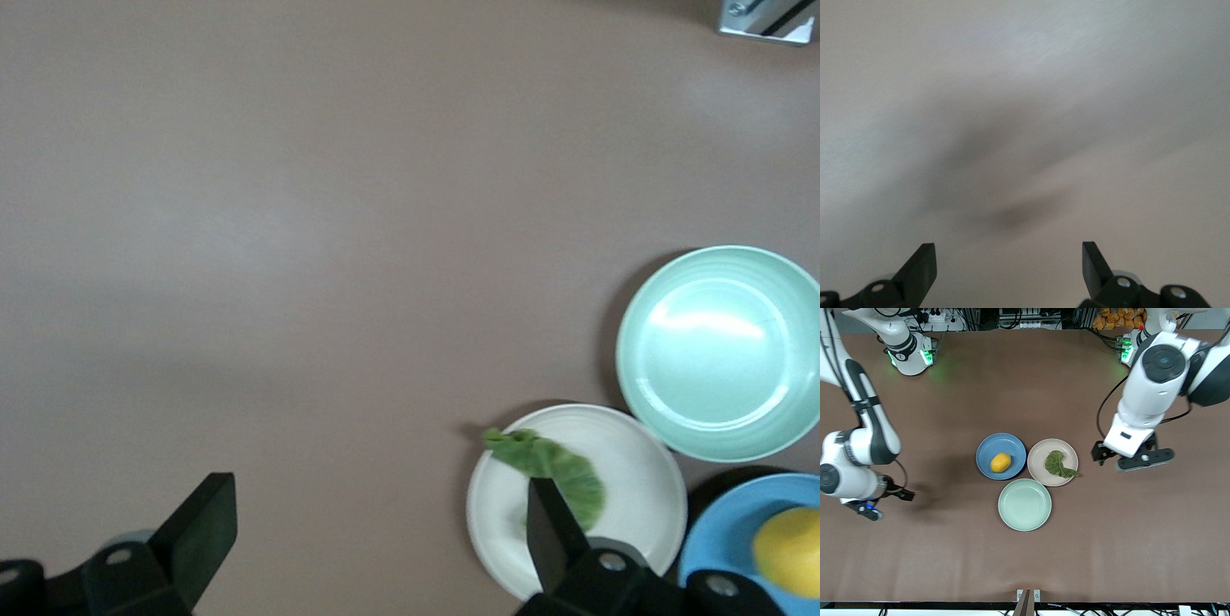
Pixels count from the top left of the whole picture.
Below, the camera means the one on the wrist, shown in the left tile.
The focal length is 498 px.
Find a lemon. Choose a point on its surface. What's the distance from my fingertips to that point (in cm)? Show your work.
Where the fingertips would meet: at (382, 501), depth ≈ 16.4 cm
Lemon: at (792, 545), depth ≈ 41.6 cm
Ahead = object depth − fingertip depth = 41.6 − 16.4 = 25.2 cm
Right of the fingertips ≈ 33.0 cm
Down from the fingertips ≈ 13.4 cm
Distance = √(ahead² + right² + down²) = √(25.2² + 33.0² + 13.4²) = 43.6 cm
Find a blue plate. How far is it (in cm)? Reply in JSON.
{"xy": [731, 538], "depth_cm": 46.1}
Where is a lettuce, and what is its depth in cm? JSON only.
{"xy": [552, 465], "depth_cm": 45.5}
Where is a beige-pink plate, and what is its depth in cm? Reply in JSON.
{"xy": [641, 514], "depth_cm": 46.8}
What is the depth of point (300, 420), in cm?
49.5
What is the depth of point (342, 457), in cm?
49.4
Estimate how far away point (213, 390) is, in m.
0.498
